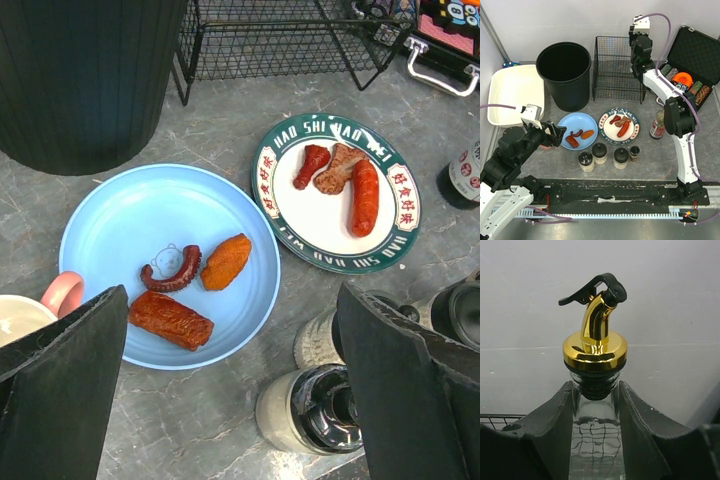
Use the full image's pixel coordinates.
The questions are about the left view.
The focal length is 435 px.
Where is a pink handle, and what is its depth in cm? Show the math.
Location: (64, 291)
Opposite edges: (51, 310), (80, 277)
Size in the image = √((80 − 51)² + (310 − 277)²) = 44 px
True size ≈ 3.0 cm
Distance = focal length × true size ÷ size in the image = 435 × 3.0 ÷ 44 = 29.7 cm
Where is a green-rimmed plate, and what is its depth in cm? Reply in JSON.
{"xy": [318, 220], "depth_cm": 47.1}
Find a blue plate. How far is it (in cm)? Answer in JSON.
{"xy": [169, 262], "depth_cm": 41.3}
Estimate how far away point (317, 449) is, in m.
0.30
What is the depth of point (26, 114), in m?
0.34
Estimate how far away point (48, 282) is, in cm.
38.6
